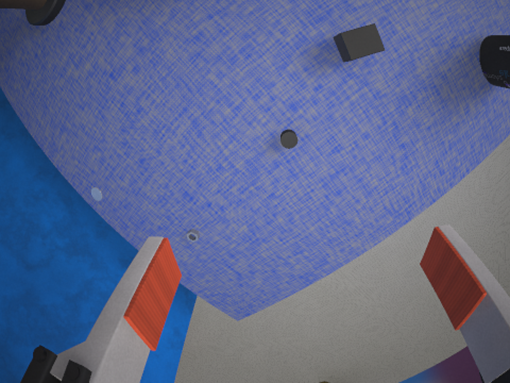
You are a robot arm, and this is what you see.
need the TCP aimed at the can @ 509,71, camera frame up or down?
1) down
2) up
2
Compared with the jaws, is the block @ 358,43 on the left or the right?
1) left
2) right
2
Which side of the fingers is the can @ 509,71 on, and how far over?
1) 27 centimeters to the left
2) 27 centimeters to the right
2
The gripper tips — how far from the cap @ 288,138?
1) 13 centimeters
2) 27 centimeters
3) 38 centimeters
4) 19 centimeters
4
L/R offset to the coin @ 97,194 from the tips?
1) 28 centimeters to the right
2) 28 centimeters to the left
2
